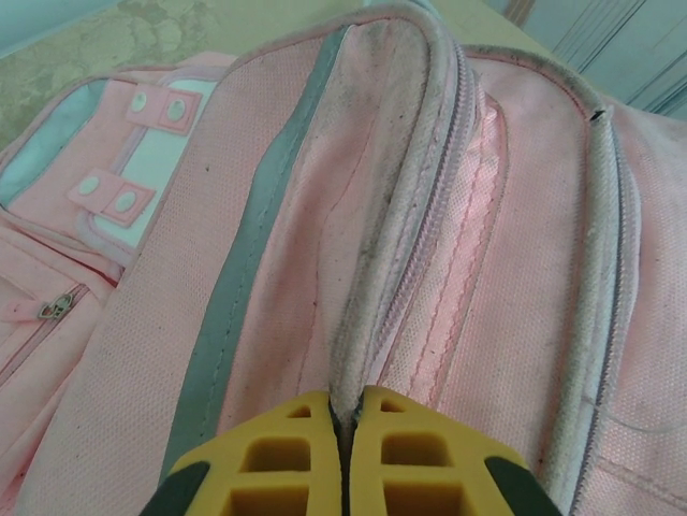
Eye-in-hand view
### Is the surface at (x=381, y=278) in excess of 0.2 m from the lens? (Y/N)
N.

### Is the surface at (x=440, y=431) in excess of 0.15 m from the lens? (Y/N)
N.

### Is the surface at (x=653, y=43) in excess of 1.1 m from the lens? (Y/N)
N.

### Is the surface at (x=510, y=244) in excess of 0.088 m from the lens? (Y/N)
Y.

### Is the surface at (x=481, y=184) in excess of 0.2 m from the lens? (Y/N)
N.

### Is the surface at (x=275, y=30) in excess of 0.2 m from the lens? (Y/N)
Y.

